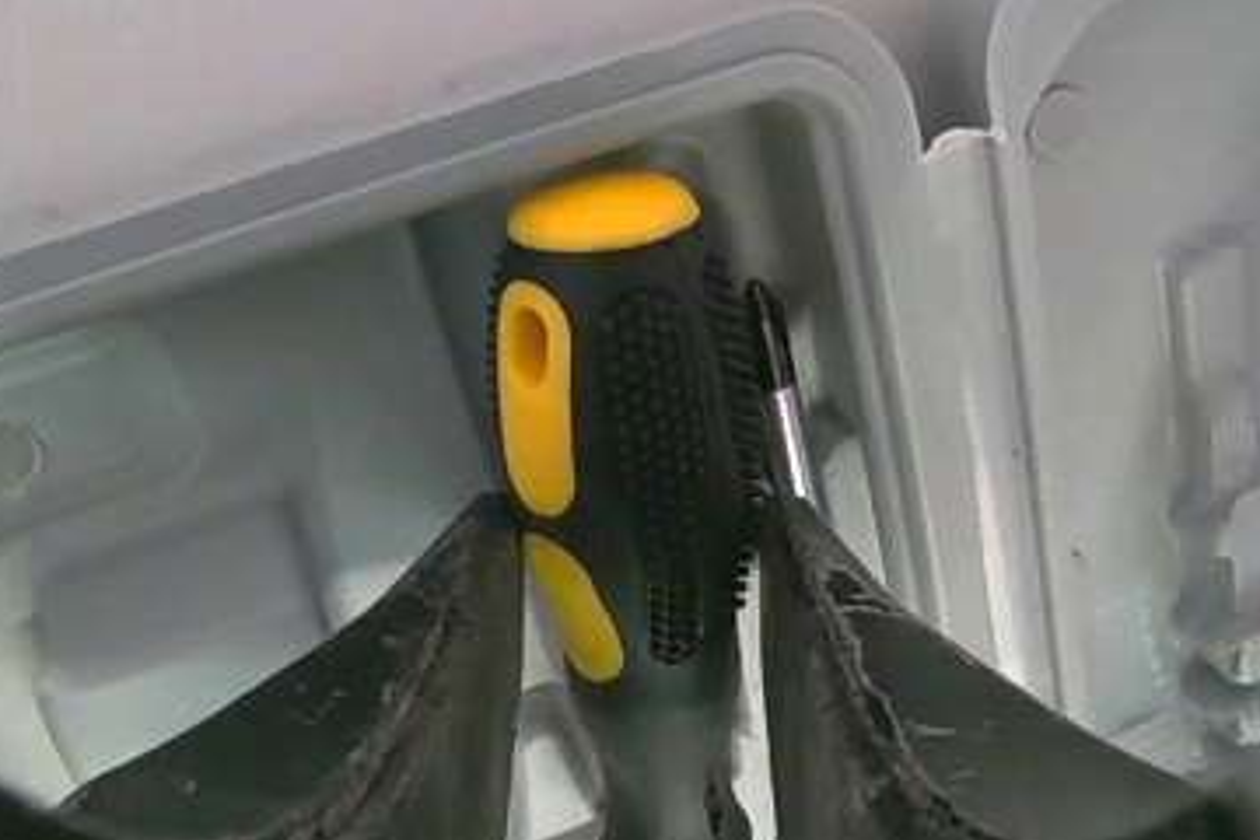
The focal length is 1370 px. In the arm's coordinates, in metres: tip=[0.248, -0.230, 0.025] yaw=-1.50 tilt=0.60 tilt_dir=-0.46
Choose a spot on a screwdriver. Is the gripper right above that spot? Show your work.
Screwdriver: at (621, 397)
Spot straight below the gripper: (637, 532)
Gap right in the image ≈ -0.006 m
Gap up in the image ≈ 0.023 m
Image right, in the arm's axes = (cos(yaw), sin(yaw)) = (cos(-1.50), sin(-1.50)) = (0.071, -0.997)
Image up, in the arm's axes = (-sin(yaw), cos(yaw)) = (0.997, 0.071)
Move = gap right * image right + gap up * image up = -0.006 * (0.071, -0.997) + 0.023 * (0.997, 0.071) = (0.023, 0.008) m
New position = tip + move = (0.248, -0.230) + (0.023, 0.008) = (0.271, -0.222) m
Distance to move = sqrt(0.023^2 + 0.008^2) = 0.024 m
Lined up (within 0.02 m)? 0.024 >= 0.02, so no
